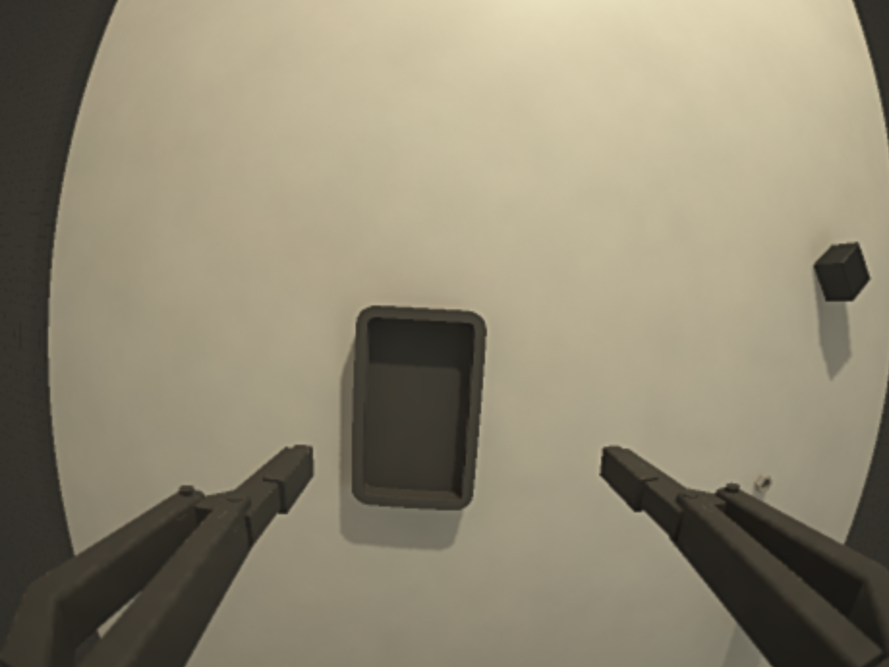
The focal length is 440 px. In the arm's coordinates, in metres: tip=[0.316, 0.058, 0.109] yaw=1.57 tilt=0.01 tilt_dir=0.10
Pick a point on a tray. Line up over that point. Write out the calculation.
Tray: at (416, 406)
Where the gripper would land: (450, 403)
Gap right in the picture ≈ -0.019 m
Gap up in the picture ≈ -0.002 m
Picture right, in the arm's axes = (cos(yaw), sin(yaw)) = (cos(1.57), sin(1.57)) = (0.001, 1.000)
Picture up, in the arm's axes = (-sin(yaw), cos(yaw)) = (-1.000, 0.001)
Move = gap right × picture right + gap up × picture up = -0.019 × (0.001, 1.000) + (-0.002) × (-1.000, 0.001) = (0.002, -0.019) m
Target = tip + move = (0.316, 0.058) + (0.002, -0.019) = (0.318, 0.039) m
Length of the move = √(0.002² + (-0.019)²) = 0.019 m
Lined up before moving (within 0.02 m)? 0.019 < 0.02, so yes
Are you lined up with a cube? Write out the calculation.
Cube: at (841, 271)
Where the gripper would land: (450, 403)
Gap right in the picture ≈ 0.278 m
Gap up in the picture ≈ 0.083 m
Picture right, in the arm's axes = (cos(yaw), sin(yaw)) = (cos(1.57), sin(1.57)) = (0.001, 1.000)
Picture up, in the arm's axes = (-sin(yaw), cos(yaw)) = (-1.000, 0.001)
Move = gap right × picture right + gap up × picture up = 0.278 × (0.001, 1.000) + 0.083 × (-1.000, 0.001) = (-0.083, 0.278) m
Target = tip + move = (0.316, 0.058) + (-0.083, 0.278) = (0.233, 0.336) m
Length of the move = √((-0.083)² + 0.278²) = 0.290 m
Lined up (within 0.02 m)? 0.290 ≥ 0.02, so no
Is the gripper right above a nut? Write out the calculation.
Nut: at (762, 480)
Where the gripper would land: (450, 403)
Gap right in the picture ≈ 0.233 m
Gap up in the picture ≈ -0.070 m
Picture right, in the arm's axes = (cos(yaw), sin(yaw)) = (cos(1.57), sin(1.57)) = (0.001, 1.000)
Picture up, in the arm's axes = (-sin(yaw), cos(yaw)) = (-1.000, 0.001)
Move = gap right × picture right + gap up × picture up = 0.233 × (0.001, 1.000) + (-0.070) × (-1.000, 0.001) = (0.070, 0.233) m
Target = tip + move = (0.316, 0.058) + (0.070, 0.233) = (0.386, 0.291) m
Length of the move = √(0.070² + 0.233²) = 0.243 m
Lined up (within 0.02 m)? 0.243 ≥ 0.02, so no
